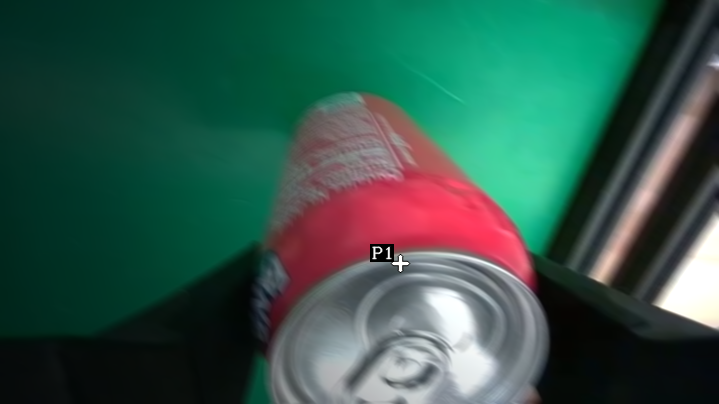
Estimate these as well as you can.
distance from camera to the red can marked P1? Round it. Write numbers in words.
six centimetres
